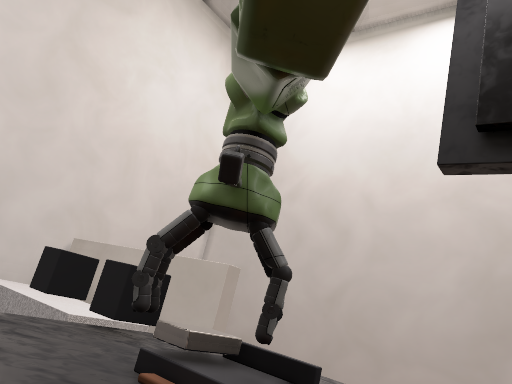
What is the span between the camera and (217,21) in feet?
10.135

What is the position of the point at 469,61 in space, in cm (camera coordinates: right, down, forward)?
(32.0, -19.5, 60.4)

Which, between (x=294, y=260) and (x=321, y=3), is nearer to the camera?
(x=321, y=3)

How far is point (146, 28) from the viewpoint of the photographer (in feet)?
8.521

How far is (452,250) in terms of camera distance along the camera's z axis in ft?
6.471

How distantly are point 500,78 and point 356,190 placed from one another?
1.899 meters

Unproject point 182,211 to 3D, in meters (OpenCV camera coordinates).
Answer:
(-0.518, 0.137, 2.841)

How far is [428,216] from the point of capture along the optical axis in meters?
2.102

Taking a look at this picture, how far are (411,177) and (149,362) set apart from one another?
211.2 cm

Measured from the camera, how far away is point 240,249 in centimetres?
279.4

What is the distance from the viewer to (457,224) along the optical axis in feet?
6.568

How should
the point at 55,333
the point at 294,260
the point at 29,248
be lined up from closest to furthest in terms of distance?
the point at 55,333 < the point at 29,248 < the point at 294,260

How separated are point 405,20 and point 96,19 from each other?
1.941m

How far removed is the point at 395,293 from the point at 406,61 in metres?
1.440

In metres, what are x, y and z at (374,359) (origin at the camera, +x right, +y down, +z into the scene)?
(0.590, 0.833, 2.006)

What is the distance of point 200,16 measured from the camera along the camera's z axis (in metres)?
2.955

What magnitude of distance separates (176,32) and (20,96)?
1168mm

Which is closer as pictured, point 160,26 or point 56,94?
point 56,94

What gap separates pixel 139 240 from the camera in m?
2.572

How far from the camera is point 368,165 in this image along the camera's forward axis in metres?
2.427

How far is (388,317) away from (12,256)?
1.908 m

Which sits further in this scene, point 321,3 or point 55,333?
point 55,333

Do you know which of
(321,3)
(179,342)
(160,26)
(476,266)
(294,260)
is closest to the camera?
(321,3)
